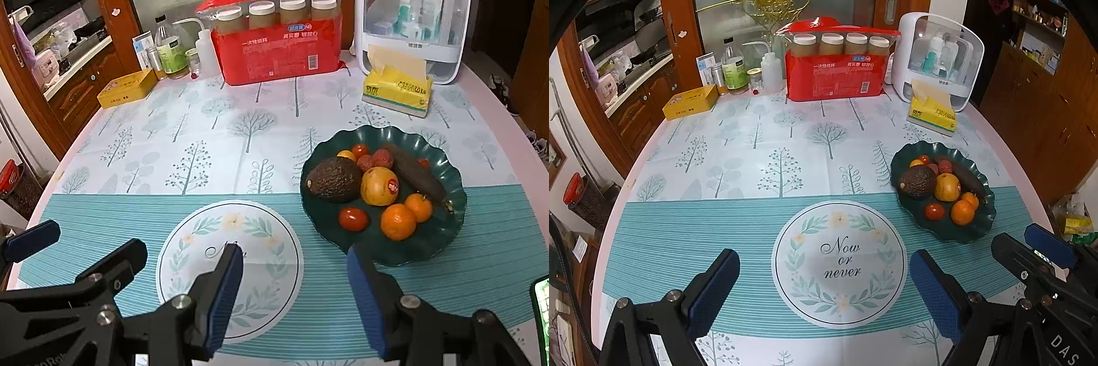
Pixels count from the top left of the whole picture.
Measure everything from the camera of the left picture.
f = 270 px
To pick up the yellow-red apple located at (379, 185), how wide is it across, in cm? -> 4.9
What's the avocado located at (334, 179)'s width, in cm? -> 7.2
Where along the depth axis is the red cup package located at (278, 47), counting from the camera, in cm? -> 52.5
